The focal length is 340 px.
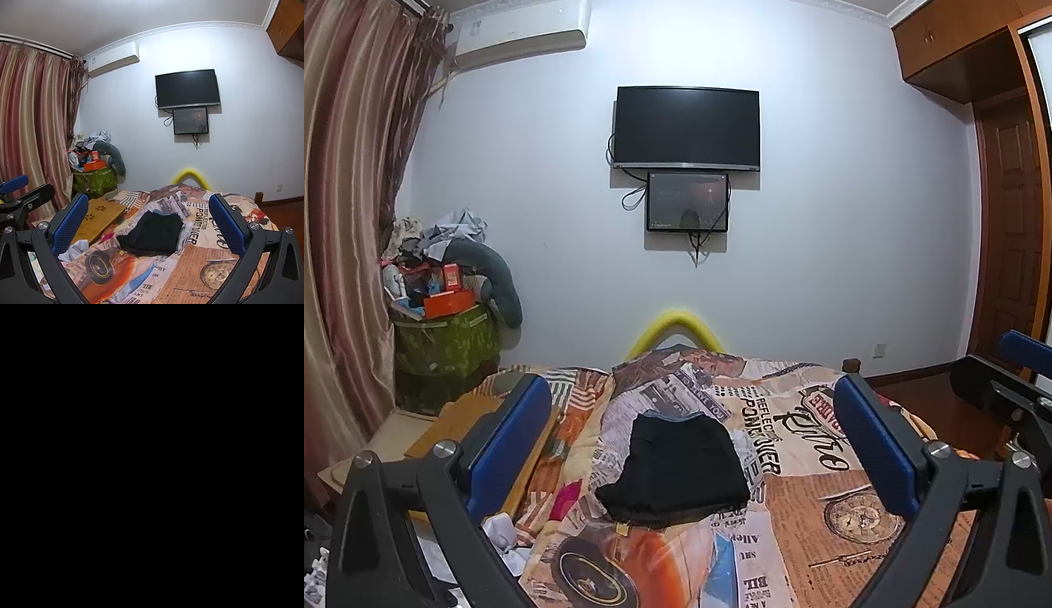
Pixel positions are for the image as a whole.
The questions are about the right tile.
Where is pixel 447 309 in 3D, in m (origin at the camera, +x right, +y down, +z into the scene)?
(-1.013, 0.041, 1.258)

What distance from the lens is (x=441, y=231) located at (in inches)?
56.55

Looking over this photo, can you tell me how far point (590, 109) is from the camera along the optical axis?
1.526 meters

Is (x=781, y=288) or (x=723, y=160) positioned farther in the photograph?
(x=781, y=288)

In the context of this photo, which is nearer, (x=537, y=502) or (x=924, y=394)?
(x=537, y=502)

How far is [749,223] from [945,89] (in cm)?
176.7

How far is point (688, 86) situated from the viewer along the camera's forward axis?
146.9 centimetres

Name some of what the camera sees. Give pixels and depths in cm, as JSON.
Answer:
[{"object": "dark television", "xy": [687, 126], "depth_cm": 150.9}, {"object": "air conditioner", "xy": [520, 35], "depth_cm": 127.1}, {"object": "bed", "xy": [807, 543], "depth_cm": 37.5}, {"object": "smaller screen", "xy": [687, 202], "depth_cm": 158.0}]

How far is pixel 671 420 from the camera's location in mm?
779

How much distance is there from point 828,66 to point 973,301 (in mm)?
1902

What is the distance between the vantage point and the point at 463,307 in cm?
136.6

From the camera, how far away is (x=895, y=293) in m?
1.808

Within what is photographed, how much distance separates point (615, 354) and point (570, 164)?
1.018 m

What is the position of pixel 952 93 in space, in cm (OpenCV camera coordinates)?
(189.0, -141.8, 142.8)

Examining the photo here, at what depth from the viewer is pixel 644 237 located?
1681mm

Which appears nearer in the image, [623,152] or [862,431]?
[862,431]

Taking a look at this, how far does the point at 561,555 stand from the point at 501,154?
1842mm

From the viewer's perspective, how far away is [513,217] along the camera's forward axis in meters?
1.626
